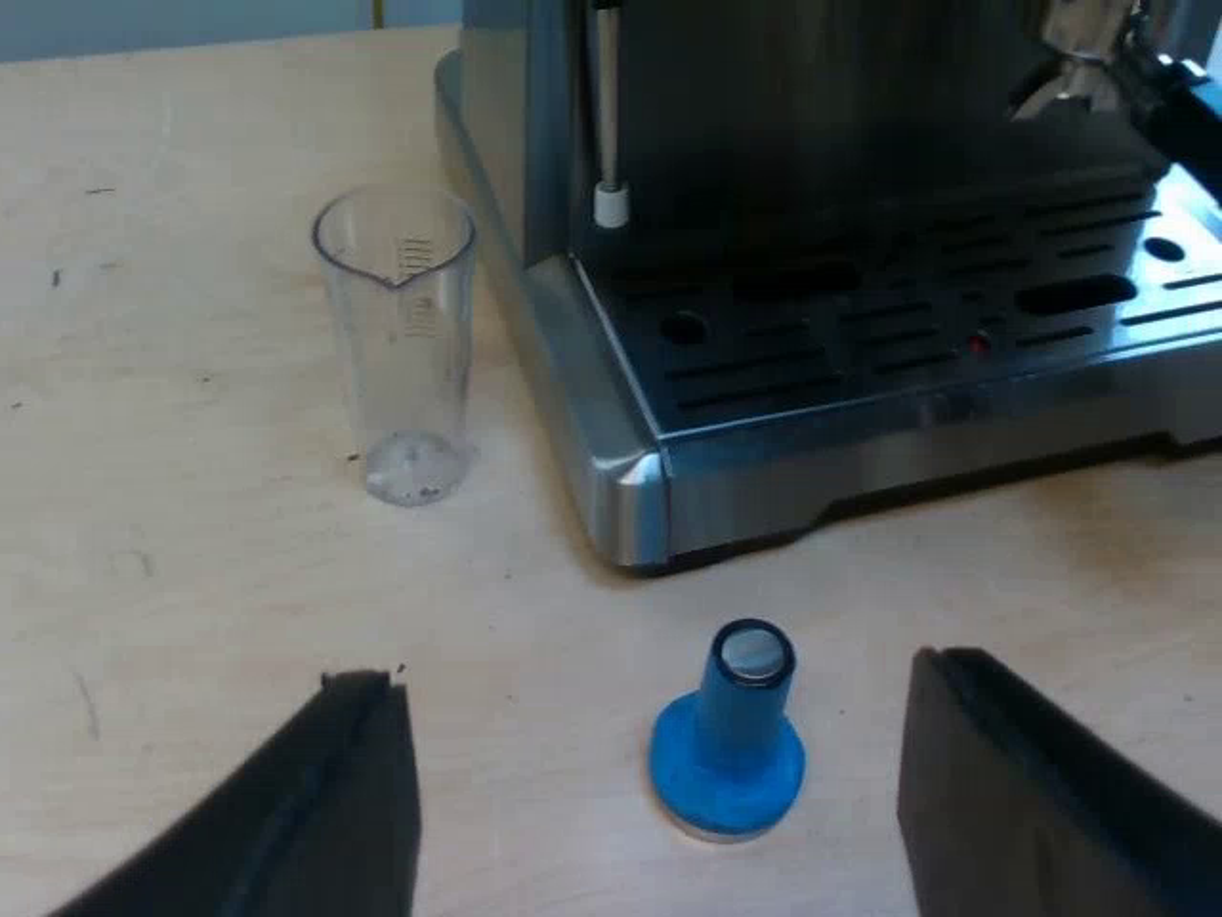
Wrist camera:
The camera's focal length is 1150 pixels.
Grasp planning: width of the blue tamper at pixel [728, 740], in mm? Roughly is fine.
Roughly 46 mm
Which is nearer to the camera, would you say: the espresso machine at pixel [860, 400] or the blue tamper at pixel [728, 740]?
The blue tamper
